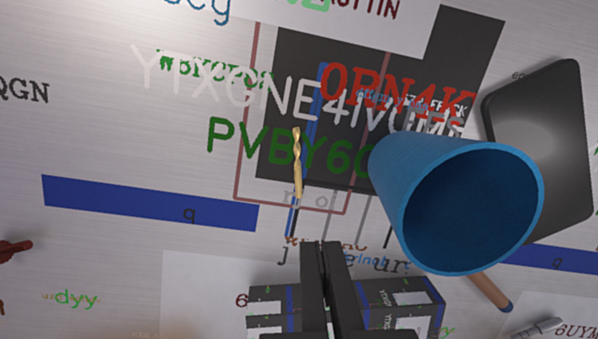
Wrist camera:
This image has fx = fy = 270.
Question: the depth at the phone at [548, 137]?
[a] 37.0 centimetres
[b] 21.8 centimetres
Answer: b

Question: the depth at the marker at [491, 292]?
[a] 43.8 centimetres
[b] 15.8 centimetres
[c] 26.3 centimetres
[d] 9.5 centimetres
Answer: c

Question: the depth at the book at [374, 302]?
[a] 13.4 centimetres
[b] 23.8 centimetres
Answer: b

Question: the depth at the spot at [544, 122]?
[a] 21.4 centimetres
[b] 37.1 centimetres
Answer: a

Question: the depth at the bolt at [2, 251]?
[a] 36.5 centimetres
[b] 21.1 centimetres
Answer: b

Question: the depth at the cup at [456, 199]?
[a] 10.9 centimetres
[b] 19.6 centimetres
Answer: b

